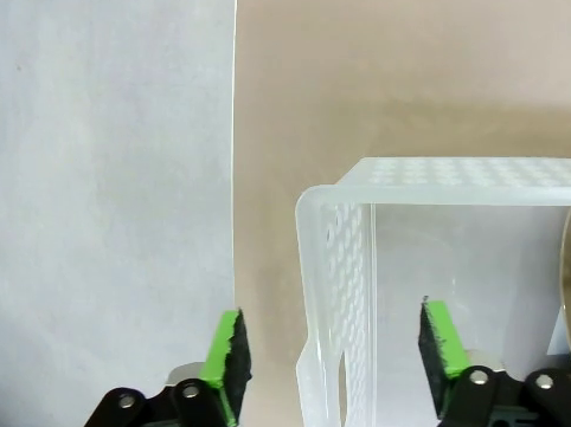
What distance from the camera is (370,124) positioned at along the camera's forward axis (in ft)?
0.614

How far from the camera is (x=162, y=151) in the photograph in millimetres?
1205

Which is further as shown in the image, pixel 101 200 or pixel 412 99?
pixel 101 200

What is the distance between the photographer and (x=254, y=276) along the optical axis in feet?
0.779

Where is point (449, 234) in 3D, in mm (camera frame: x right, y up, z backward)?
(78, -11, -195)

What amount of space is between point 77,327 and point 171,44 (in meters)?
1.234

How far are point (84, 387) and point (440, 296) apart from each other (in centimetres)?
210.4

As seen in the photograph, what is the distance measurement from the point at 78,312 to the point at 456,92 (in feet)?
5.782

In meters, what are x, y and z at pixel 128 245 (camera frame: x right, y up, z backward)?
(-0.526, -0.109, -1.373)

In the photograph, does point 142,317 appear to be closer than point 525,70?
No

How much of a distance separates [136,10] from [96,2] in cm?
15.8

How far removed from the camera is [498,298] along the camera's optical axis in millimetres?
200

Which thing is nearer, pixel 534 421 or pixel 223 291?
pixel 534 421

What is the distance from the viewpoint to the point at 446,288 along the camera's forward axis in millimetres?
206

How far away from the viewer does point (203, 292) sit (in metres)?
1.352

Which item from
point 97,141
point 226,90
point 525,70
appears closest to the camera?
point 525,70

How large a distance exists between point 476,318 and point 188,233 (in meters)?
1.146

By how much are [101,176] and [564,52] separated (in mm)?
1363

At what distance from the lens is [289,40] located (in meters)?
0.183

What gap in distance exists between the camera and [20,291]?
1701 millimetres

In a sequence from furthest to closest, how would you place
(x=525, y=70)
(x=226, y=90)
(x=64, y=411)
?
(x=64, y=411) → (x=226, y=90) → (x=525, y=70)

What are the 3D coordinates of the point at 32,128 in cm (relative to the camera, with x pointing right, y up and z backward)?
(-90.4, 29.1, -132.5)

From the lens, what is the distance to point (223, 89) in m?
1.086
